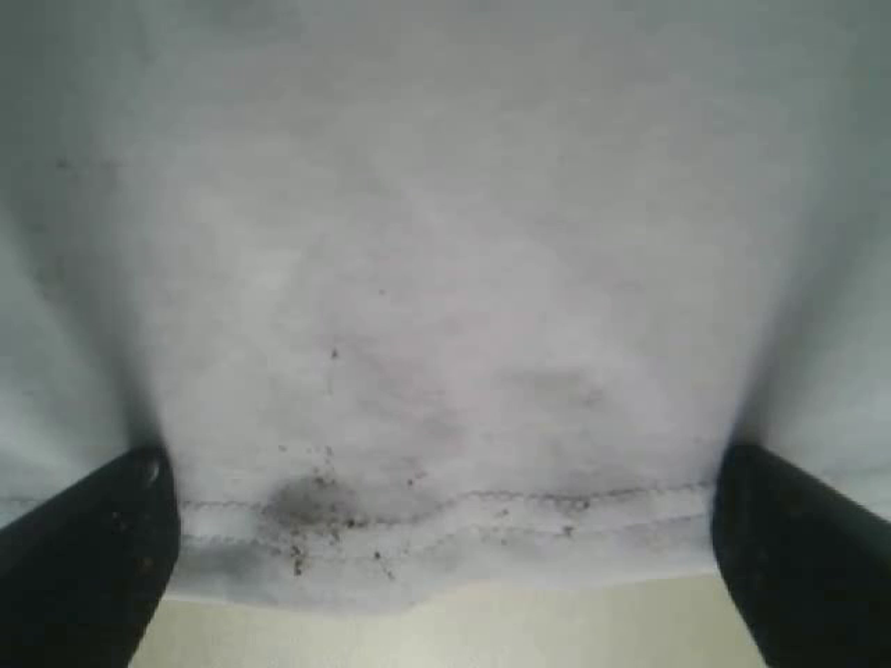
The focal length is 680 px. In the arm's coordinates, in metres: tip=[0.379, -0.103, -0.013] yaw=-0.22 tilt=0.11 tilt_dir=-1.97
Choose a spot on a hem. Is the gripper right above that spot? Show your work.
Hem: at (446, 505)
Spot straight below the gripper: (452, 499)
Error right in the picture ≈ -0.002 m
Error up in the picture ≈ -0.002 m
Picture right, in the arm's axes = (cos(yaw), sin(yaw)) = (cos(-0.22), sin(-0.22)) = (0.976, -0.218)
Picture up, in the arm's axes = (-sin(yaw), cos(yaw)) = (0.218, 0.976)
Move = error right × picture right + error up × picture up = -0.002 × (0.976, -0.218) + (-0.002) × (0.218, 0.976) = (-0.002, -0.002) m
Target = tip + move = (0.379, -0.103) + (-0.002, -0.002) = (0.377, -0.105) m
Distance to move = √((-0.002)² + (-0.002)²) = 0.003 m
Lined up (within 0.02 m)? 0.003 < 0.02, so yes
